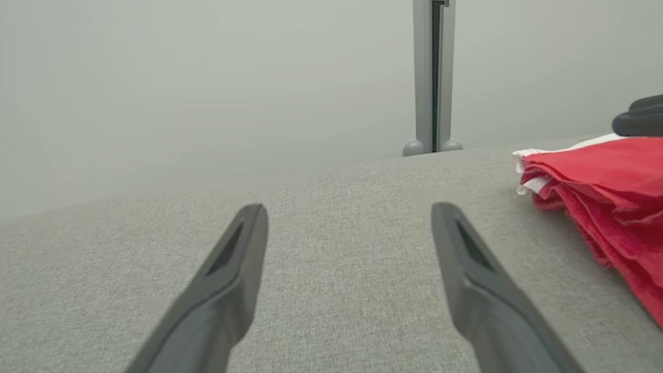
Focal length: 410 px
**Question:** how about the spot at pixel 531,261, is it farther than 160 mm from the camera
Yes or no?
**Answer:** Yes.

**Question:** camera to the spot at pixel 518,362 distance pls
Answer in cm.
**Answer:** 6.3 cm.

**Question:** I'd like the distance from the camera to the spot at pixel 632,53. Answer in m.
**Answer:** 0.681 m.

